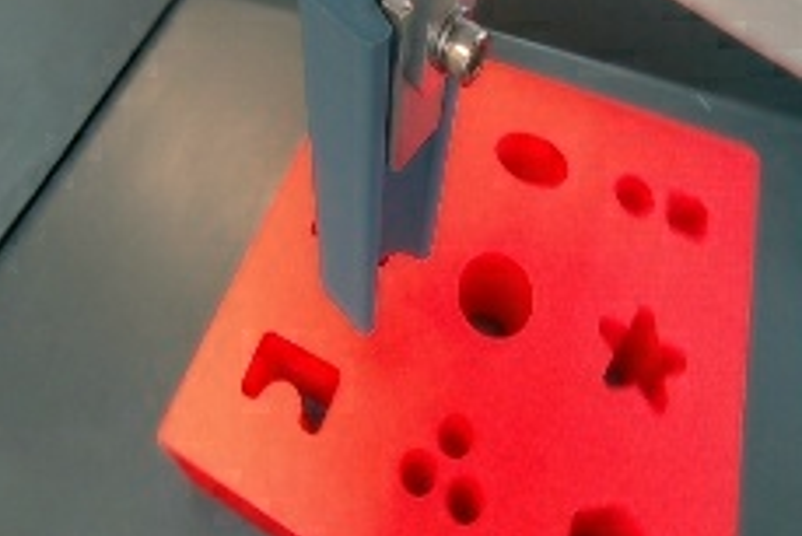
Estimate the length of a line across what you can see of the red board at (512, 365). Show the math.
Physical span ≈ 24.2 cm
Edge pixels: (202, 347), (744, 380)
Span in the image = √((744 - 202)² + (380 - 347)²) = 543 px
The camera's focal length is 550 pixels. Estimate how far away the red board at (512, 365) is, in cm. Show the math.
Distance from the camera = focal length · physical span / span in the image = 550 · 24.2 / 543 = 24.5 cm
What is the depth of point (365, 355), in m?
0.25
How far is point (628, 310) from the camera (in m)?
0.25
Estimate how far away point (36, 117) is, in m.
0.38
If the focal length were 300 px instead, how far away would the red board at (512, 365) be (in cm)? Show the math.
Distance from the camera = focal length · physical span / span in the image = 300 · 24.2 / 543 = 13.4 cm
